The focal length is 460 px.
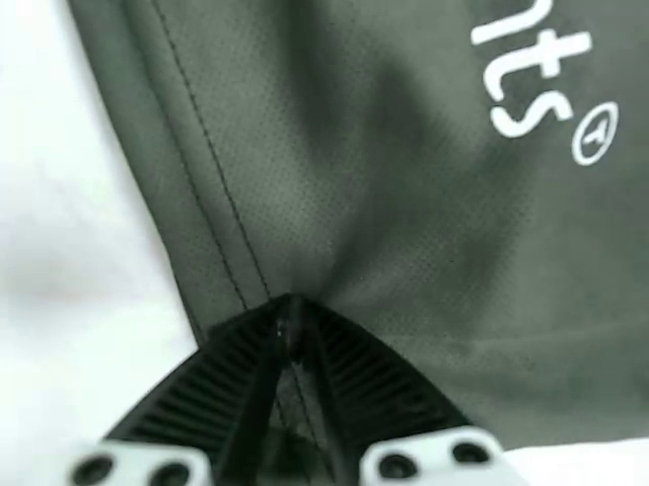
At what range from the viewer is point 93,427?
13.9cm

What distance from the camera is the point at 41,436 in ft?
0.461

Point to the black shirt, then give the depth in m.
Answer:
(385, 203), 0.107 m

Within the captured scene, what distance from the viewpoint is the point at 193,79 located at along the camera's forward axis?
97mm

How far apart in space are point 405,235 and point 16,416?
5.03 inches

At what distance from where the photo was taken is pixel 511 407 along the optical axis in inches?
5.10

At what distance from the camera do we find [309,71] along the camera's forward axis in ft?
0.313

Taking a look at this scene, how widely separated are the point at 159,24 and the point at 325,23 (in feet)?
0.110

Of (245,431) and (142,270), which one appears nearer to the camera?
(245,431)

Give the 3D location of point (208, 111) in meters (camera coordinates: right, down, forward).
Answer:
(-0.025, -0.028, 0.099)

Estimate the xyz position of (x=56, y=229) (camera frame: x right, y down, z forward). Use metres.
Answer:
(-0.067, -0.003, 0.116)

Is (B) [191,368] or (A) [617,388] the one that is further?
(A) [617,388]

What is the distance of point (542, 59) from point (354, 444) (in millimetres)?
79

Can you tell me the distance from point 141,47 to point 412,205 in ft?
0.222

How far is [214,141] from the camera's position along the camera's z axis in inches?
3.99

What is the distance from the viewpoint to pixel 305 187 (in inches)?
4.18

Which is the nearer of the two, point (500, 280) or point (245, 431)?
point (245, 431)

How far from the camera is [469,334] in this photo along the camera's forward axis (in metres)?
0.123
